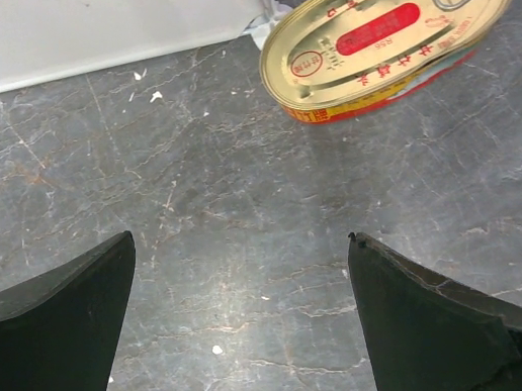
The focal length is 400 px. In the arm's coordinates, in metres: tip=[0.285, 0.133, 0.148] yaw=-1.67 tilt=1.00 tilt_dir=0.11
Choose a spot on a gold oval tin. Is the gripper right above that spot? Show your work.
Gold oval tin: at (349, 49)
Where the gripper would land: (298, 240)
Gap right in the picture ~ 0.039 m
Gap up in the picture ~ 0.116 m
Picture right, in the arm's axes = (cos(yaw), sin(yaw)) = (cos(-1.67), sin(-1.67)) = (-0.099, -0.995)
Picture up, in the arm's axes = (-sin(yaw), cos(yaw)) = (0.995, -0.099)
Move = gap right * picture right + gap up * picture up = 0.039 * (-0.099, -0.995) + 0.116 * (0.995, -0.099) = (0.112, -0.050) m
Target = tip + move = (0.285, 0.133) + (0.112, -0.050) = (0.397, 0.083) m
Distance to move = sqrt(0.112**2 + (-0.050)**2) = 0.123 m
Lined up (within 0.02 m)? 0.123 >= 0.02, so no
